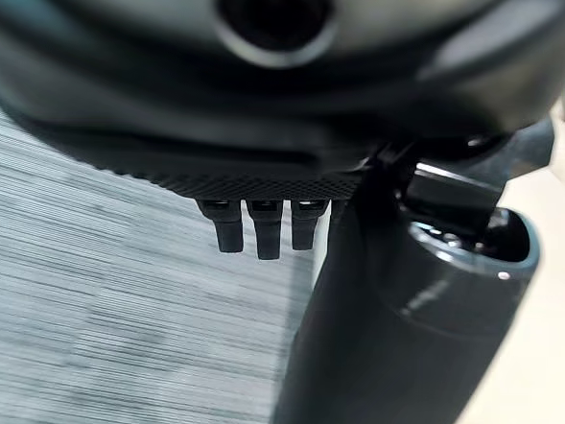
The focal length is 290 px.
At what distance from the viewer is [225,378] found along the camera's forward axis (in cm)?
61.2

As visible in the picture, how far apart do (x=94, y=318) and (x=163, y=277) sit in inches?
5.87

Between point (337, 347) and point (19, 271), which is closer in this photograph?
point (337, 347)

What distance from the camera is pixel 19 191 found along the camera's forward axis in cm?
67.9

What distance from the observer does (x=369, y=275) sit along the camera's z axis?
64mm

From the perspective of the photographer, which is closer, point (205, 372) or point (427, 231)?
point (427, 231)

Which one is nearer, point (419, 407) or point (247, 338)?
point (419, 407)

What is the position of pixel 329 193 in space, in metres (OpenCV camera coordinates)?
(0.013, -0.005, 0.082)

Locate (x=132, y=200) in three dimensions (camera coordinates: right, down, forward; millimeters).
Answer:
(-356, -27, 719)

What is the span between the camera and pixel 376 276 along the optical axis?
6.2 cm

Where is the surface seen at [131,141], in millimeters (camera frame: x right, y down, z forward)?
(-31, -14, 63)

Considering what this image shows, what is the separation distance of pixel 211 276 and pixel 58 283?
1.000 feet

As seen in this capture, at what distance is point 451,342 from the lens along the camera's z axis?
0.058m

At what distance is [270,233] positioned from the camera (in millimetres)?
152

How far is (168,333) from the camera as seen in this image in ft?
2.050

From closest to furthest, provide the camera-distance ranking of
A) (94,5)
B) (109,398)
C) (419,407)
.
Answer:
(94,5) → (419,407) → (109,398)

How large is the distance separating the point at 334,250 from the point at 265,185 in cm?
2.6

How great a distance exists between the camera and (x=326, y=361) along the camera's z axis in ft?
0.242

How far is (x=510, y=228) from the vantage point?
6.2cm

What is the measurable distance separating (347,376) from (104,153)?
77 millimetres

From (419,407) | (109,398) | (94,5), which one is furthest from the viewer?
(109,398)
